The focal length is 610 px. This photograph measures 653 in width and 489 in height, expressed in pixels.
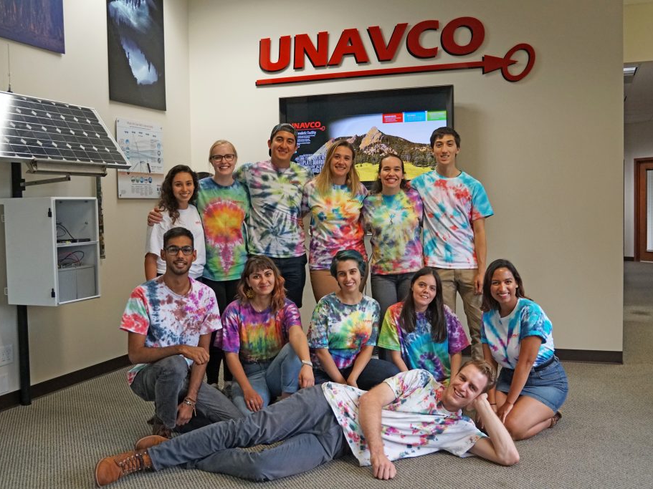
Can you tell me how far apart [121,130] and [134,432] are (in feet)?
7.18

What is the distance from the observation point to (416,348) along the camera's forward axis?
3.01 m

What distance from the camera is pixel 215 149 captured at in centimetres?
336

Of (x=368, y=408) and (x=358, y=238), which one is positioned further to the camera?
(x=358, y=238)

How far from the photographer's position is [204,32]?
508 centimetres

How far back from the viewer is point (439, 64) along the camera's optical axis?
4496 mm

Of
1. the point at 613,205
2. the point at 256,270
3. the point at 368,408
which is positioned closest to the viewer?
the point at 368,408

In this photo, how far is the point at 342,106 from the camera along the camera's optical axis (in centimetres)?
464

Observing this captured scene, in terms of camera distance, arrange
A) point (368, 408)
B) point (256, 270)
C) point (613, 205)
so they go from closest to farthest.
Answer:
point (368, 408), point (256, 270), point (613, 205)

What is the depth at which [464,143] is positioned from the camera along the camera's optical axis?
4489mm

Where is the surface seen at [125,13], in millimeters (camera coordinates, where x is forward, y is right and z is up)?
(4357, -1428, 1642)

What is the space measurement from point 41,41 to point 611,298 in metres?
4.11

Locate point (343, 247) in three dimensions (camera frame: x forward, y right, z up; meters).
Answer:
(3.36, 0.10, -0.02)

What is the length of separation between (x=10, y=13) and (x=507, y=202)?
3.41m

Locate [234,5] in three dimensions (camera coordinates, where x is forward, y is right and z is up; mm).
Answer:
(4988, -755, 1955)

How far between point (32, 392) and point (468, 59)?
3.66 meters

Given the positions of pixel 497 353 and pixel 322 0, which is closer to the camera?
pixel 497 353

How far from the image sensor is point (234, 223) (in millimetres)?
3455

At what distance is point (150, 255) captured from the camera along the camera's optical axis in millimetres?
3266

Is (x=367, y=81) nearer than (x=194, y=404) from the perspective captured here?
No

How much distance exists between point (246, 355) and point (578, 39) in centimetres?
316

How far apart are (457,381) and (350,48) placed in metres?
3.06

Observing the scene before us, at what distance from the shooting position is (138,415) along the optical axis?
131 inches
